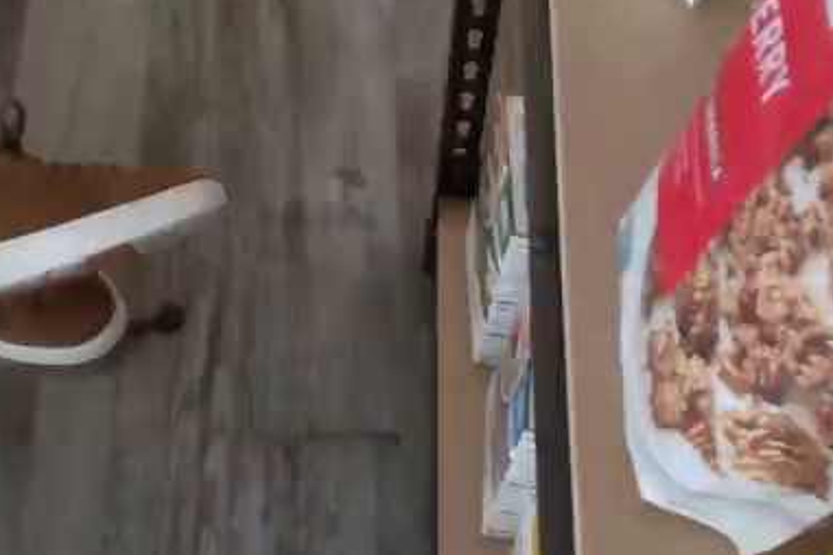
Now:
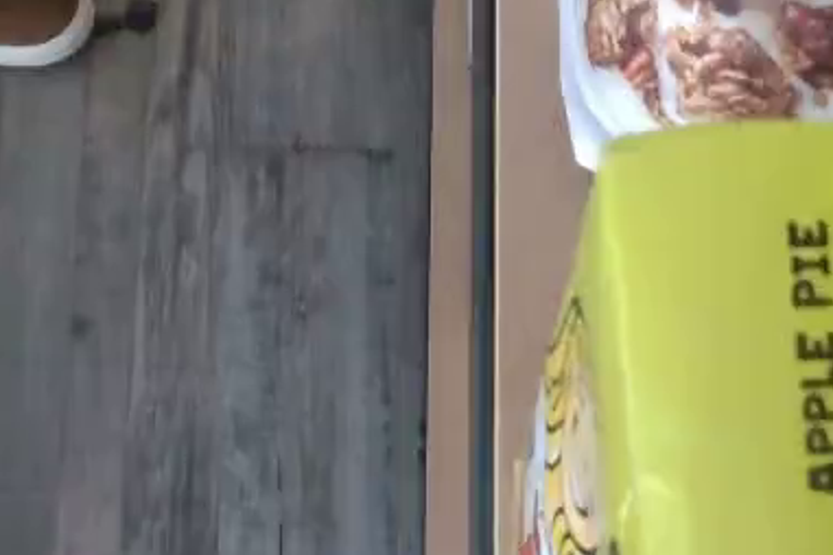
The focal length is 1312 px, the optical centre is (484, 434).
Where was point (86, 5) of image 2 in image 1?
[120, 310]
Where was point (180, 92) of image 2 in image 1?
[203, 386]
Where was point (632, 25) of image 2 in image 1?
[693, 403]
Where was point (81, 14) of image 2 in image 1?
[116, 318]
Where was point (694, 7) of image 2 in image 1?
[746, 397]
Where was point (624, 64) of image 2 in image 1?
[684, 429]
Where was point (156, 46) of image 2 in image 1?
[182, 345]
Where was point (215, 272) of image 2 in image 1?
[233, 550]
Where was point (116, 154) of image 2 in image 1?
[143, 442]
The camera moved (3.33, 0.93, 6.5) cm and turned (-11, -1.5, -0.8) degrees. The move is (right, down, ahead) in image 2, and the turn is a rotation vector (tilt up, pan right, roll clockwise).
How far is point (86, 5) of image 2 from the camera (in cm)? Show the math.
Match in image 1: (120, 310)
Lens distortion: small
With the camera's turn undone = (120, 310) rotated by (11, 1.5, 0.8) degrees = (147, 45)
Parallax in x = 147 − 86 = 61 px
Pixels from centre = 147 − 484 = -337 px
Depth = (focal length × move right − pixels from centre × move ahead) / parallax = (1312 × 3.33 − (-337) × 6.5) / 61 = (4368.96 − (-2190.5)) / 61 = 6559.46 / 61 = 107.5 cm
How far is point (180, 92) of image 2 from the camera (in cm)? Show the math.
Match in image 1: (203, 386)
Lens distortion: small
With the camera's turn undone = (203, 386) rotated by (11, 1.5, 0.8) degrees = (234, 126)
Parallax in x = 234 − 180 = 54 px
Pixels from centre = 234 − 484 = -250 px
Depth = (focal length × move right − pixels from centre × move ahead) / parallax = (1312 × 3.33 − (-250) × 6.5) / 54 = (4368.96 − (-1625)) / 54 = 5993.96 / 54 = 111.0 cm
